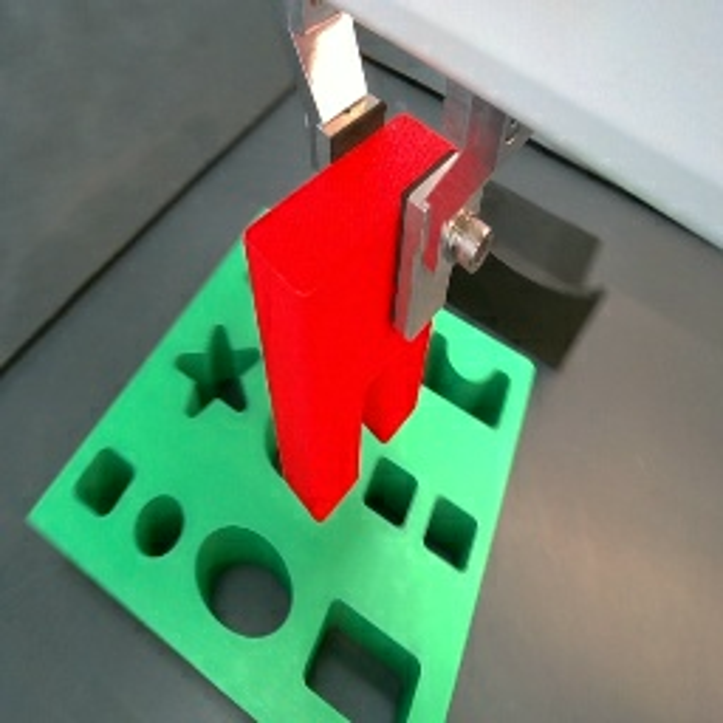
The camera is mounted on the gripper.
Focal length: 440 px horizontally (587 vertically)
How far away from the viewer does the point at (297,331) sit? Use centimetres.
11.4 cm

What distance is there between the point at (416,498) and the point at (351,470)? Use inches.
3.8 in

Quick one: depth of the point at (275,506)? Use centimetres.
25.2 cm

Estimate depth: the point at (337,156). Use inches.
5.1 in

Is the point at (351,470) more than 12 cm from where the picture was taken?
yes

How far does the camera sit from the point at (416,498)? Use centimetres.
26.2 cm

